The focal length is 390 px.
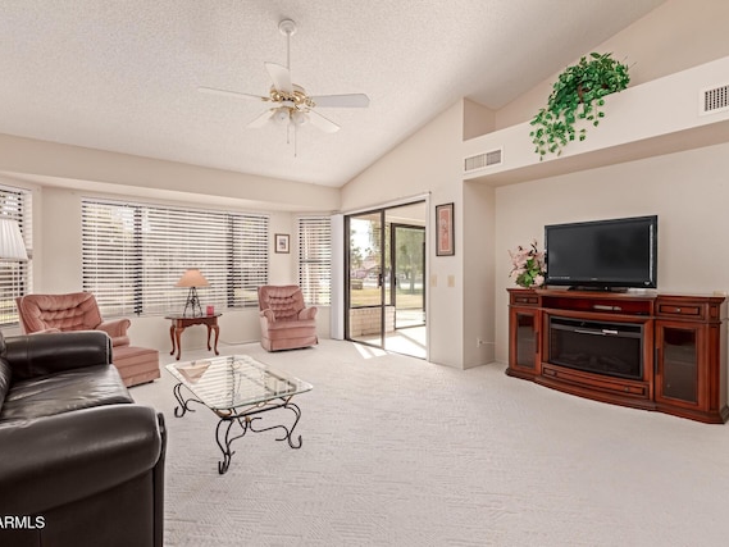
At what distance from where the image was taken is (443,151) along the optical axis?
481cm

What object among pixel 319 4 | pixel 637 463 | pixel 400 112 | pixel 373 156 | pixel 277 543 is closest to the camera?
pixel 277 543

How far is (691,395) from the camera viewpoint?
123 inches

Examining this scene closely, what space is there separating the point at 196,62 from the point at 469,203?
3162mm

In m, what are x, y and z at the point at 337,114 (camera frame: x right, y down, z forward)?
(-0.31, -1.85, 4.52)

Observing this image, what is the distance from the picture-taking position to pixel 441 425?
300 centimetres

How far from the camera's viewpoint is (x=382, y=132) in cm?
502

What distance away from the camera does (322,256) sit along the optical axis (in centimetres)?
692

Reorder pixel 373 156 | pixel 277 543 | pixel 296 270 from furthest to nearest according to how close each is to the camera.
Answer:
pixel 296 270 → pixel 373 156 → pixel 277 543

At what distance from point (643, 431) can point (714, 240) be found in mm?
1801

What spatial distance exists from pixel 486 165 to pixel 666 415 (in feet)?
9.39

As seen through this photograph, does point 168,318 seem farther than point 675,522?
Yes

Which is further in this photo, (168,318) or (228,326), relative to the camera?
(228,326)

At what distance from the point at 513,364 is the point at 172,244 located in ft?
16.4

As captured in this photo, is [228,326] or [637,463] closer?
[637,463]

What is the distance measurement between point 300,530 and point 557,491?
54.7 inches

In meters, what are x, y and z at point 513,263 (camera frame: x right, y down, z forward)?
(1.76, -0.12, 4.60)

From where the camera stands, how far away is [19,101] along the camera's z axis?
3.58 metres

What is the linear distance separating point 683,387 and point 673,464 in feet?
3.47

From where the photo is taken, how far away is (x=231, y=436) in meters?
2.80

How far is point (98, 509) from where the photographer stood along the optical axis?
4.27 ft

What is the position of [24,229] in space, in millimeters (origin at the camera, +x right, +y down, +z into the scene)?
(-4069, -523, 4645)

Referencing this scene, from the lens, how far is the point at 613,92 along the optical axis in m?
3.39
